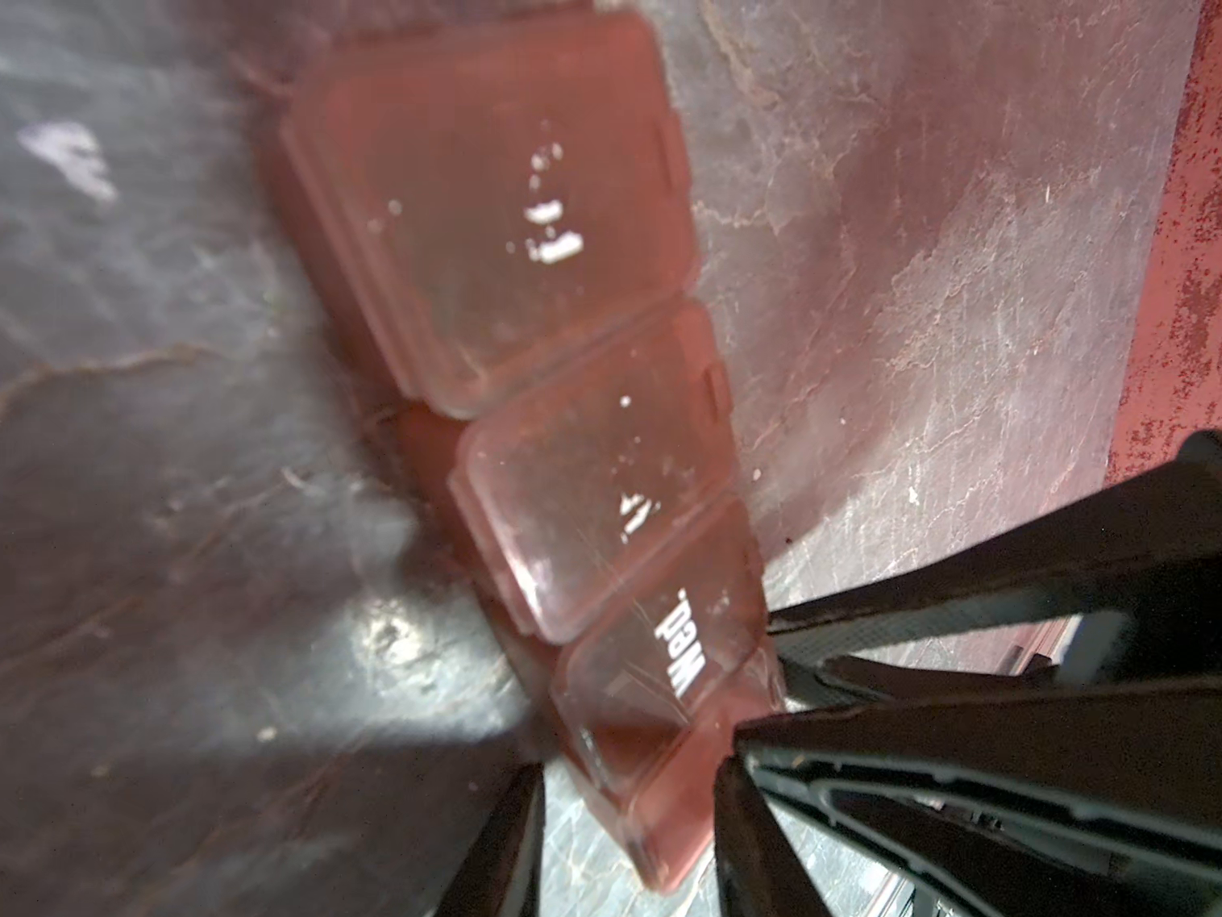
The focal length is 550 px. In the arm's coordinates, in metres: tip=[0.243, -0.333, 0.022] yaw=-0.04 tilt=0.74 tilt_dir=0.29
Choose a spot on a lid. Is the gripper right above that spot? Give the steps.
Lid: at (627, 489)
Where the gripper would land: (624, 796)
Error right in the picture ≈ -0.008 m
Error up in the picture ≈ 0.056 m
Picture right, in the arm's axes = (cos(yaw), sin(yaw)) = (cos(-0.04), sin(-0.04)) = (0.999, -0.040)
Picture up, in the arm's axes = (-sin(yaw), cos(yaw)) = (0.040, 0.999)
Move = error right · picture right + error up · picture up = -0.008 · (0.999, -0.040) + 0.056 · (0.040, 0.999) = (-0.006, 0.056) m
Target = tip + move = (0.243, -0.333) + (-0.006, 0.056) = (0.237, -0.277) m
Length of the move = √((-0.006)² + 0.056²) = 0.056 m
Lined up (within 0.02 m)? 0.056 ≥ 0.02, so no
